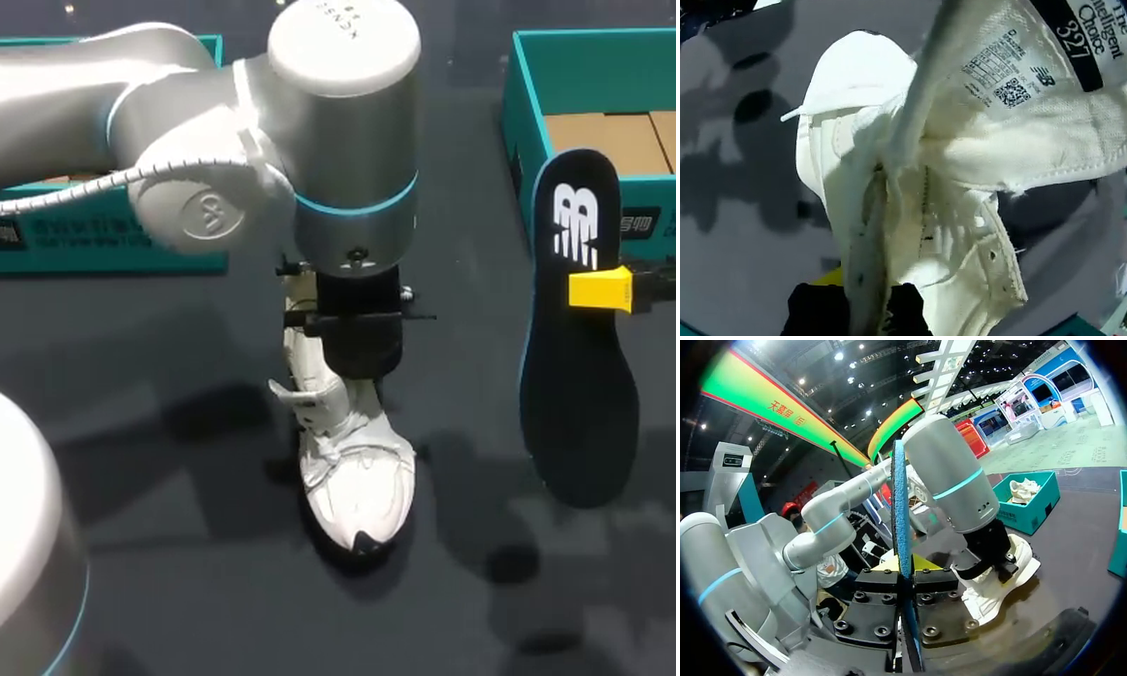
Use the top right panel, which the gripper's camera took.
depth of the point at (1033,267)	245 millimetres.
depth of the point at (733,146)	192 millimetres.
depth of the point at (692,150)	178 millimetres.
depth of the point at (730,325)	157 millimetres.
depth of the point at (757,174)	195 millimetres.
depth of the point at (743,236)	184 millimetres.
